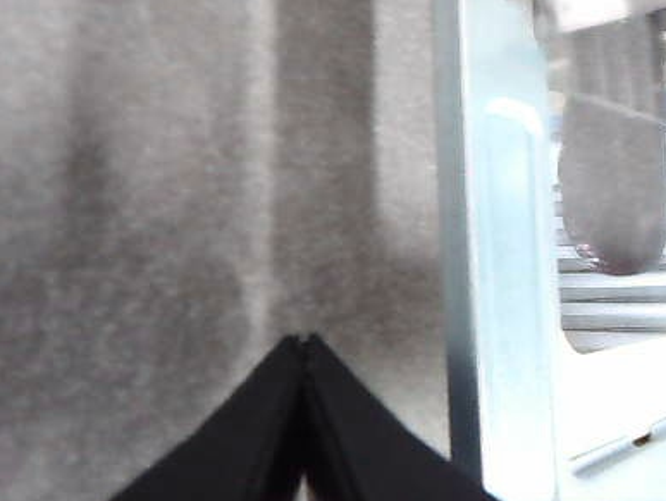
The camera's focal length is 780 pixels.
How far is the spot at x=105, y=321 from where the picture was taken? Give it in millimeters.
141 millimeters
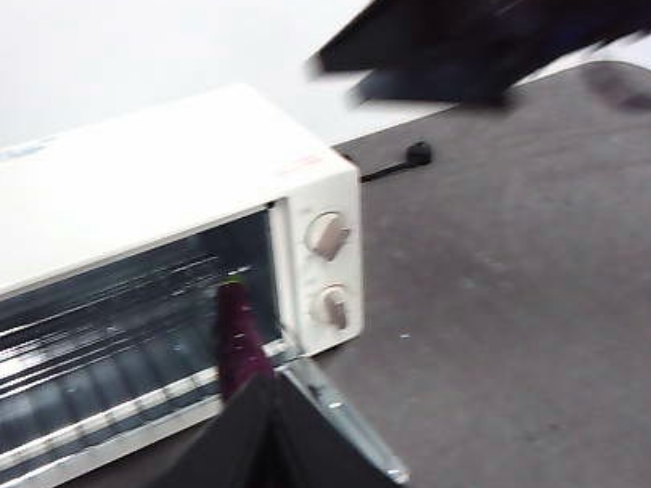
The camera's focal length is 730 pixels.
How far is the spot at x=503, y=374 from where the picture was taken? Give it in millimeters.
662 millimeters
